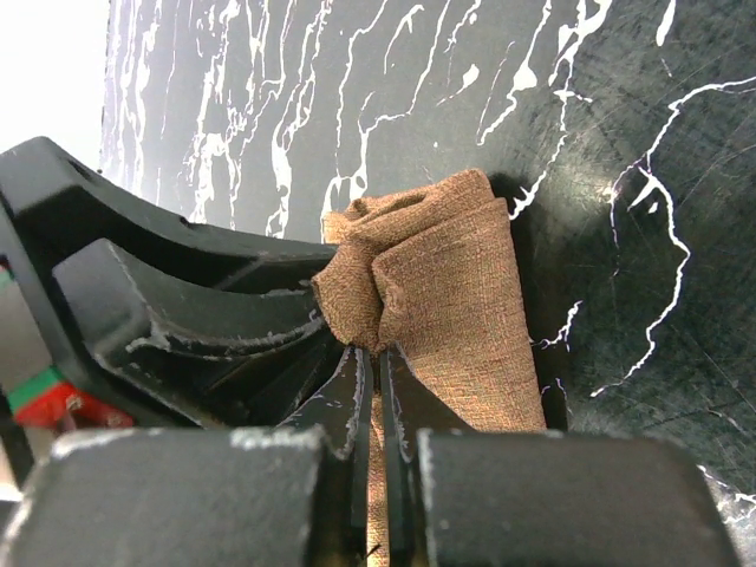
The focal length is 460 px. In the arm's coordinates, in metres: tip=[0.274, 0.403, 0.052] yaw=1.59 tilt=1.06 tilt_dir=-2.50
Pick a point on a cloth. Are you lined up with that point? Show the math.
Cloth: at (421, 277)
Spot straight below the gripper: (377, 348)
Error right in the image ≈ 0.017 m
Error up in the image ≈ 0.024 m
Image right, in the arm's axes = (cos(yaw), sin(yaw)) = (cos(1.59), sin(1.59)) = (-0.019, 1.000)
Image up, in the arm's axes = (-sin(yaw), cos(yaw)) = (-1.000, -0.019)
Move = error right * image right + error up * image up = 0.017 * (-0.019, 1.000) + 0.024 * (-1.000, -0.019) = (-0.024, 0.017) m
New position = tip + move = (0.274, 0.403) + (-0.024, 0.017) = (0.250, 0.420) m
Distance to move = sqrt((-0.024)^2 + 0.017^2) = 0.029 m
Lined up (within 0.02 m)? 0.029 >= 0.02, so no
